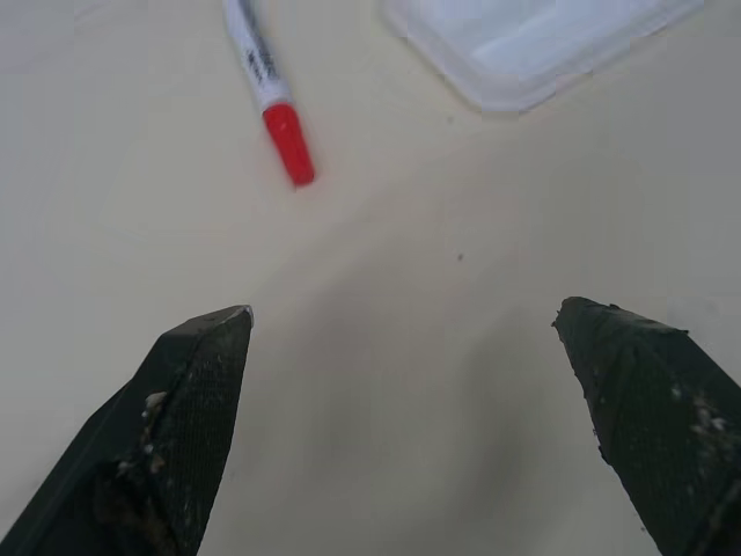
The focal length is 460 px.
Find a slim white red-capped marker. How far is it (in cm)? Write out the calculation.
Location: (269, 86)
Edges: (254, 96), (287, 84)
Span in pixels = √((287 − 254)² + (96 − 84)²) = 35 px
True span ≈ 1.4 cm
Depth = focal length × true span ÷ span in pixels = 460 × 1.4 ÷ 35 = 18.4 cm
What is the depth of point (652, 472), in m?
0.07
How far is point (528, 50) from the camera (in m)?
0.19
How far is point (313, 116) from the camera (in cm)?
18.3
